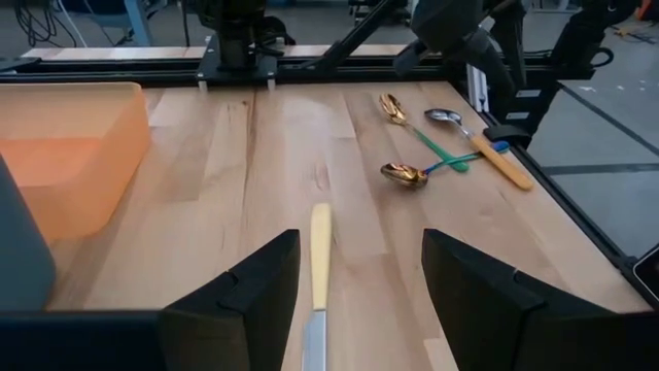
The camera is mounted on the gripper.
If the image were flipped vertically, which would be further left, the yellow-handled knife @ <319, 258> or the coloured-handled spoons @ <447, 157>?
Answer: The yellow-handled knife.
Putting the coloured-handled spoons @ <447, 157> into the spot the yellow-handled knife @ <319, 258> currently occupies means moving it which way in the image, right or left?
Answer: Left.
